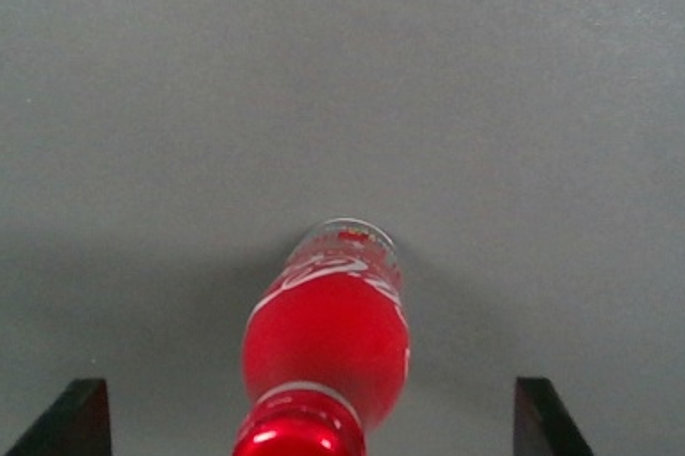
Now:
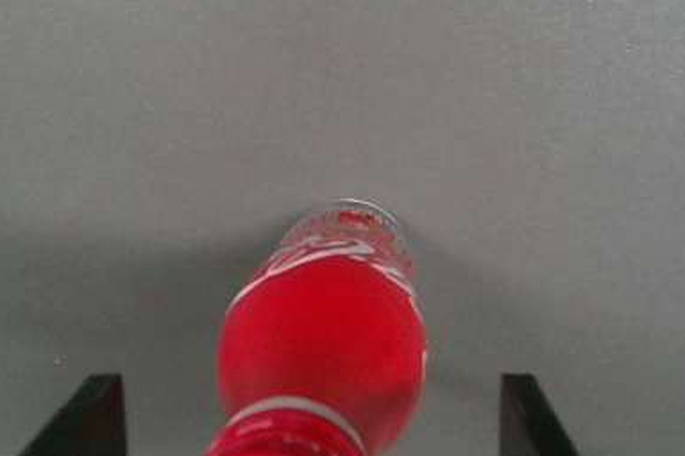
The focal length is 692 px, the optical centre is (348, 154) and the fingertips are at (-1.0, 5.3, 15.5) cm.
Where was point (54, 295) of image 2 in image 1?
[90, 304]
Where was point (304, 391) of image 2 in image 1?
[314, 377]
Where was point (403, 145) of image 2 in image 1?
[393, 172]
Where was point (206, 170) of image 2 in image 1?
[223, 194]
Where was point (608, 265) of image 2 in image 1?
[572, 274]
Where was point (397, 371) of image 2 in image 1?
[385, 363]
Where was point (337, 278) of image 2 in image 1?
[337, 291]
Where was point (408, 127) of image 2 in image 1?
[398, 157]
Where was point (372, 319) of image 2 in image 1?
[366, 323]
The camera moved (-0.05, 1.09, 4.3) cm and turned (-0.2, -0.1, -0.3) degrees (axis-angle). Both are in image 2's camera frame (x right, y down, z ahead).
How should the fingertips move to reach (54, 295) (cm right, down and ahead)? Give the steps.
Same point in image 1: (90, 304)
Lens distortion: small
With the camera's turn undone = (90, 304) rotated by (0.2, 0.1, 0.3) degrees = (91, 300)
Shift in x = 91 − 54 = 37 px
Pixels from centre = 91 − 348 = -257 px
Depth = (focal length × move right − pixels from centre × move ahead) / shift = (692 × (-0.05) − (-257) × 4.3) / 37 = (-34.6 − (-1105.1)) / 37 = 1070.5 / 37 = 28.9 cm
Right of the camera = (x − centre x) × depth / focal length = (54 − 348) × 28.9 / 692 = -12.3 cm
Down from the camera = (y − centre y) × depth / focal length = (295 − 154) × 28.9 / 692 = 5.9 cm
Offset = (right, down, depth) − fingertips = (-12.3, 5.9, 28.9) − (-1.0, 5.3, 15.5) = (-11.3, 0.6, 13.4) cm
Between the fingers? no
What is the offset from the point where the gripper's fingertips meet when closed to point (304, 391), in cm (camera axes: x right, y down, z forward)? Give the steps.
Same point in image 1: (314, 377)
Lens distortion: small, but the point shifts too little to triangulate reliably
Depth ≈ 13.9 cm
Right of the camera = (x − centre x) × depth / focal length = (304 − 348) × 13.9 / 692 = -0.9 cm
Down from the camera = (y − centre y) × depth / focal length = (391 − 154) × 13.9 / 692 = 4.8 cm
Offset = (right, down, depth) − fingertips = (-0.9, 4.8, 13.9) − (-1.0, 5.3, 15.5) = (0.1, -0.5, -1.6) cm
Between the fingers? yes
